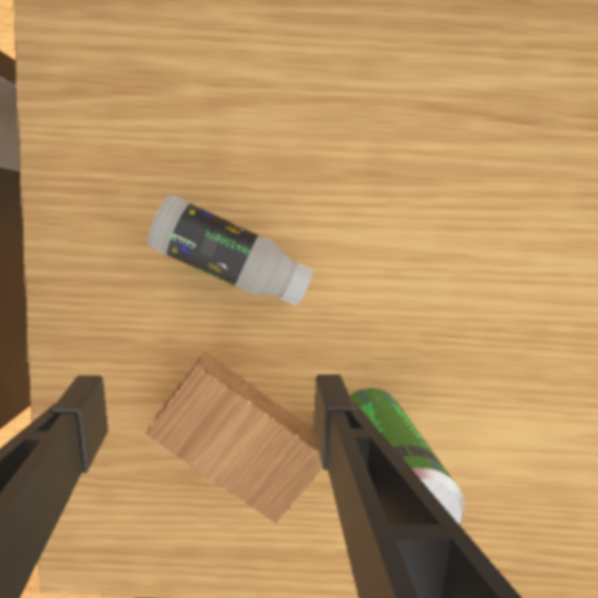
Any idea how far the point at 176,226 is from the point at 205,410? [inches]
5 in
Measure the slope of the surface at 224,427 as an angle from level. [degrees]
0 deg
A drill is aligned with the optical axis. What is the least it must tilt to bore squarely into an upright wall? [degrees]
80 deg
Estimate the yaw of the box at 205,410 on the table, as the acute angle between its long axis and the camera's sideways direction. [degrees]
38 deg
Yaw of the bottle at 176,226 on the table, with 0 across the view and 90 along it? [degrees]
26 deg
